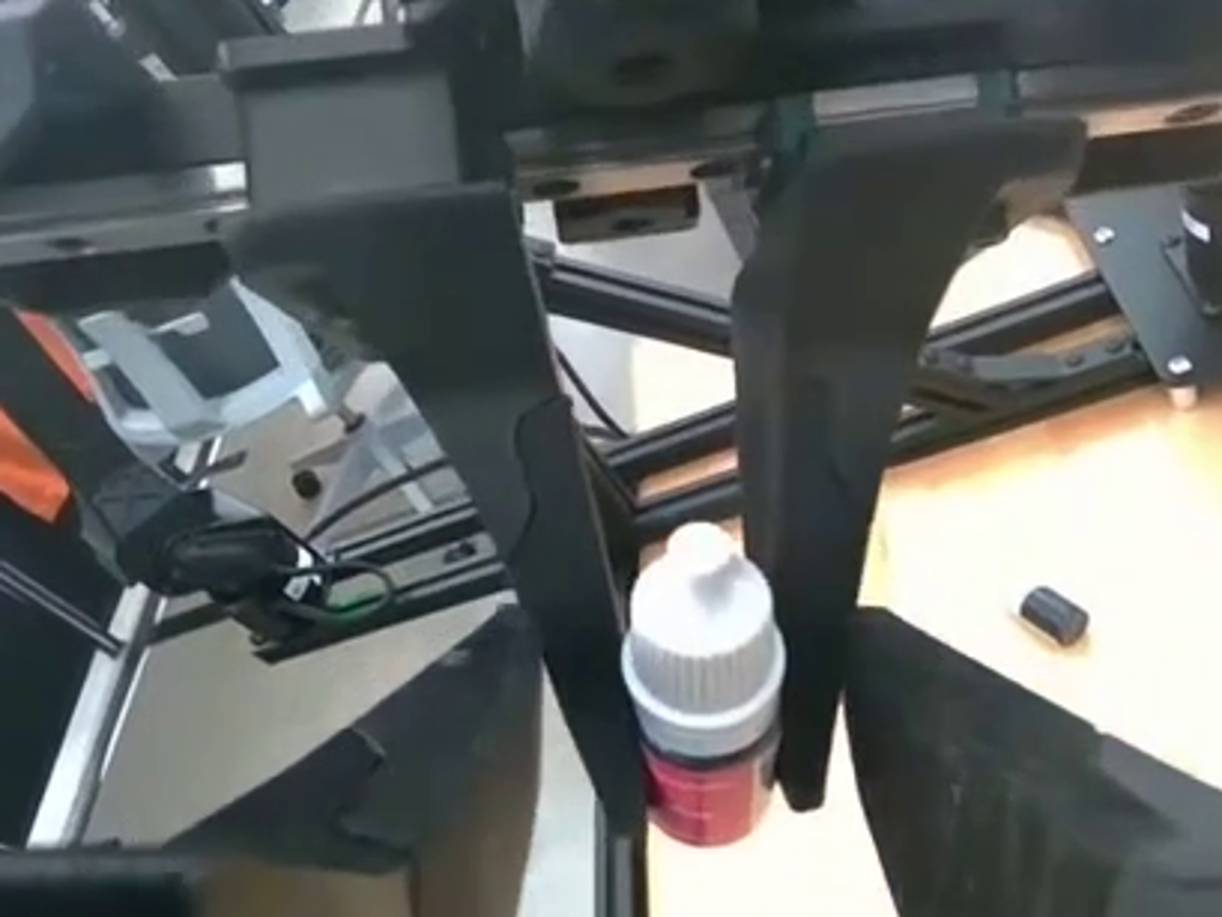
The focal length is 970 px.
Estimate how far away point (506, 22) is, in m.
0.105
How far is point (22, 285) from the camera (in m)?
0.120
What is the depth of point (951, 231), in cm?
10.4
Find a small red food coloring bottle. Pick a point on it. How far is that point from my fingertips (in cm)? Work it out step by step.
Where the fingertips would meet: at (702, 661), depth ~ 10.9 cm
Small red food coloring bottle: at (703, 730), depth ~ 11.2 cm
Forward = object depth - fingertip depth = 11.2 - 10.9 = 0.3 cm
Right of the fingertips ~ 0.1 cm
Down from the fingertips ~ 0.9 cm
Total distance = sqrt(forward**2 + right**2 + down**2) = sqrt(0.3**2 + 0.1**2 + 0.9**2) = 1.0 cm
